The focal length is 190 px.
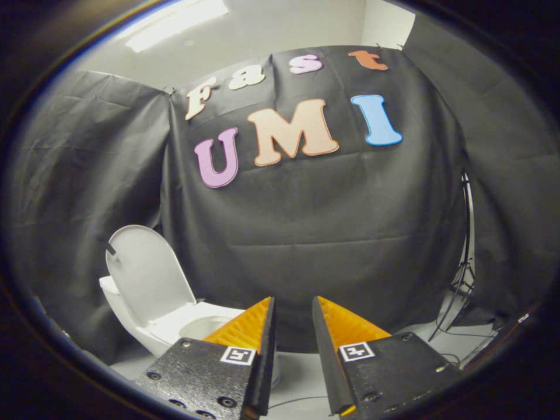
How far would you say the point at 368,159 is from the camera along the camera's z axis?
0.657 meters

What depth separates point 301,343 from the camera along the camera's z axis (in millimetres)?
713

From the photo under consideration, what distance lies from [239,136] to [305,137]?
0.332 meters

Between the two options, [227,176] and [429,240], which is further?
[227,176]

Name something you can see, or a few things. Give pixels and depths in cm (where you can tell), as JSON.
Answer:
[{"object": "thin stand", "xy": [466, 259]}, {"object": "toilet", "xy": [174, 323], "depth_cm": 47.8}, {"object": "cloth wall", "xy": [325, 233], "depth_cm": 70.4}]

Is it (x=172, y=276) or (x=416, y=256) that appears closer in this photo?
(x=416, y=256)

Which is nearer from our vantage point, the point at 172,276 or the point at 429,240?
the point at 429,240

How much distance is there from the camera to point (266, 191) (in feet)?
2.619

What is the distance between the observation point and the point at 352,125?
66.9cm

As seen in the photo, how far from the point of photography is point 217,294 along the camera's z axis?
0.897m

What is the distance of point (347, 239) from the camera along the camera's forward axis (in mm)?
674

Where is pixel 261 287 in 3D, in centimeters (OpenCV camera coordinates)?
(-9.1, 41.0, 79.6)

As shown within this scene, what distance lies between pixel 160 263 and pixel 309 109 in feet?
3.316

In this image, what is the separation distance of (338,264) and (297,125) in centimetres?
68.8

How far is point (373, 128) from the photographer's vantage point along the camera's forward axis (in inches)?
25.21

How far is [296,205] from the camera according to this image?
75.3 cm

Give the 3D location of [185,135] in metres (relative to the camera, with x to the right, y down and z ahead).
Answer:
(-0.626, -0.552, 1.015)

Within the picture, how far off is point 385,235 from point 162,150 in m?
1.340
